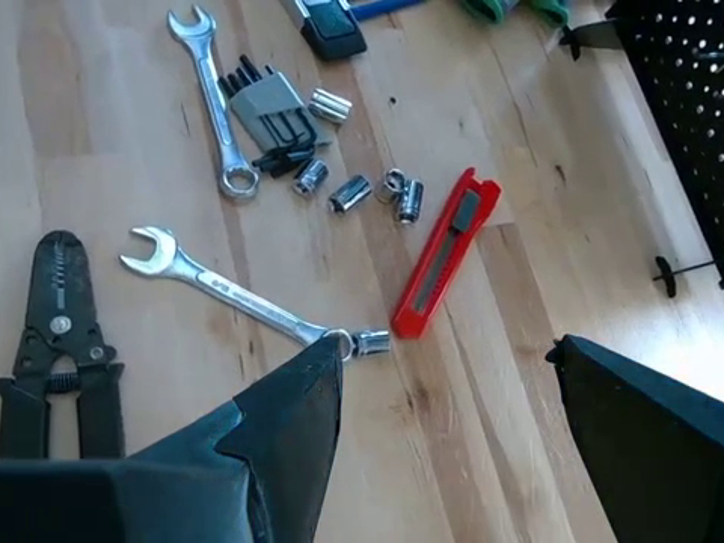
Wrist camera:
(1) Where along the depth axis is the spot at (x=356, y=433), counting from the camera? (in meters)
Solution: It's about 0.292m away.
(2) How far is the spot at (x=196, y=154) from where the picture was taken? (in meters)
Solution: It's about 0.312m away.
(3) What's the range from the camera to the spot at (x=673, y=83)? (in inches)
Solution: The spot at (x=673, y=83) sits about 17.2in away.
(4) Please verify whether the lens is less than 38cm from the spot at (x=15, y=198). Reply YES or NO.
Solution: YES
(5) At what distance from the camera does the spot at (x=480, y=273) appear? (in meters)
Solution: The depth is 0.357m.
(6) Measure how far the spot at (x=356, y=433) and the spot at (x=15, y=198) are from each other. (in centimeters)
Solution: Looks like 22.3cm.
